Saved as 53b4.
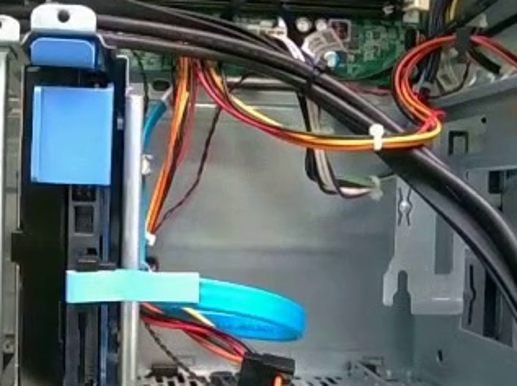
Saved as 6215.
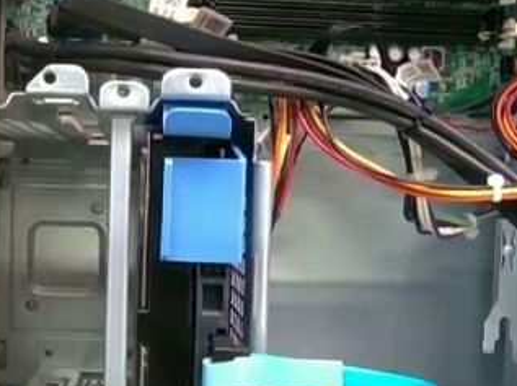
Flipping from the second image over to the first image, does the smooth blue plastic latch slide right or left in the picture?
Left.
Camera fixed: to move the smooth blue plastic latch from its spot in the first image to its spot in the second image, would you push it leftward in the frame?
No.
